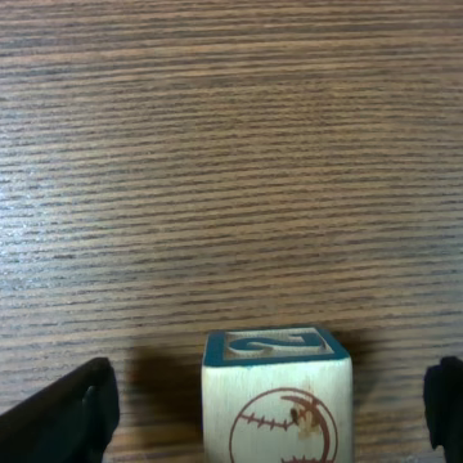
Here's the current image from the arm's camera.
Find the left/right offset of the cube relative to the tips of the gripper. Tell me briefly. Maybe 1 mm right.
